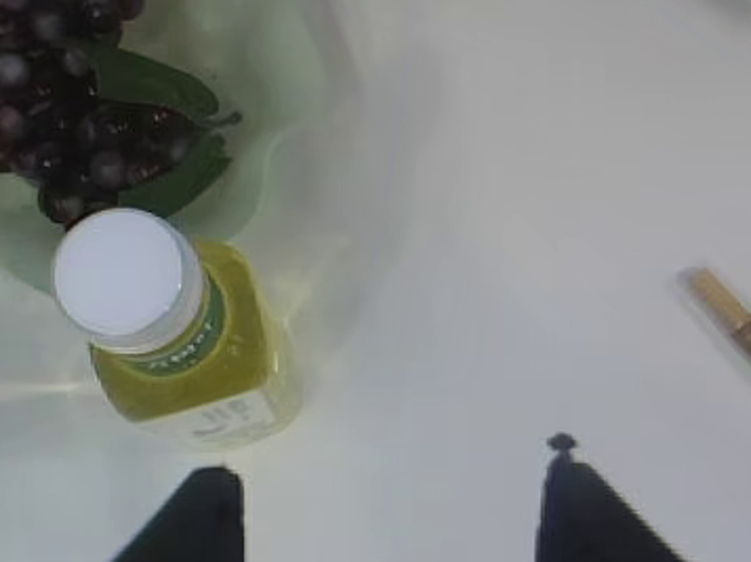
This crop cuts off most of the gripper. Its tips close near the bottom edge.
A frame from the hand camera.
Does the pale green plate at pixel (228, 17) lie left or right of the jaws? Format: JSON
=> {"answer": "left"}
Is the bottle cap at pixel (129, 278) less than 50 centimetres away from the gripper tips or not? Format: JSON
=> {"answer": true}
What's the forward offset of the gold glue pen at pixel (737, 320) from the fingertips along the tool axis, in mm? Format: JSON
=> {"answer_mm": 342}
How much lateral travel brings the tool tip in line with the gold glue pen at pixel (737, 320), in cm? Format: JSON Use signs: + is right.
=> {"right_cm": 17}
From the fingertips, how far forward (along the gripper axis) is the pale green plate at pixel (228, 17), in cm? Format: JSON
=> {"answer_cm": 43}
